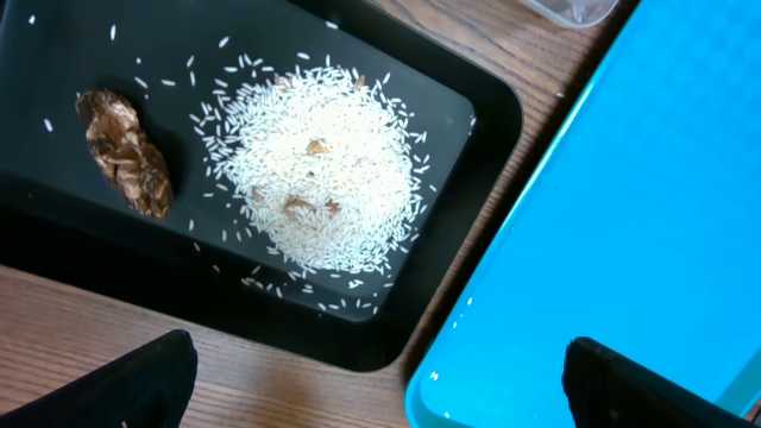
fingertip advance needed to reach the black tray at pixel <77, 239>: 12 centimetres.
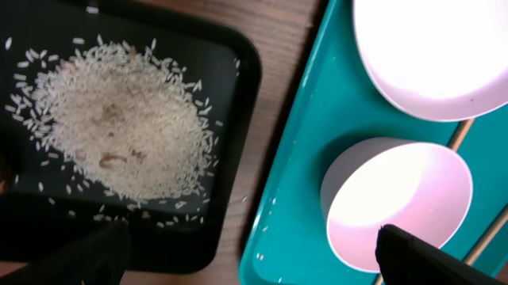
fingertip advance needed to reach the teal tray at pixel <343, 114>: 13 centimetres.
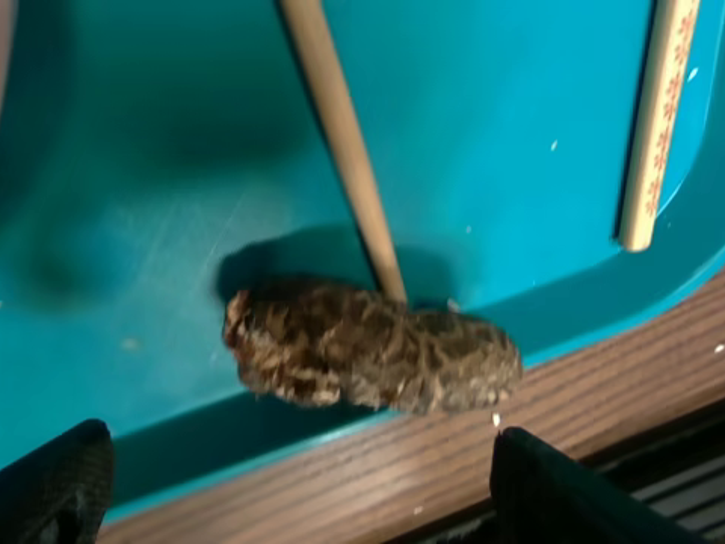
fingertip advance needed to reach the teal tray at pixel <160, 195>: 3 centimetres.
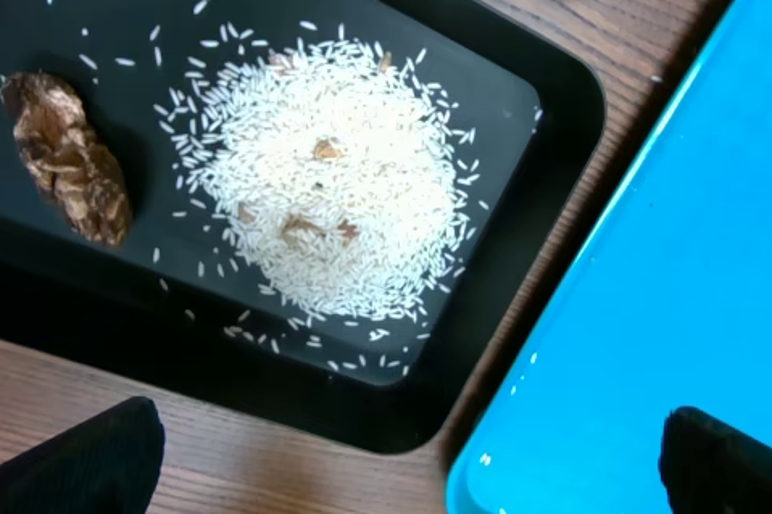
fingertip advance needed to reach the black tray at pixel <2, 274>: 12 centimetres.
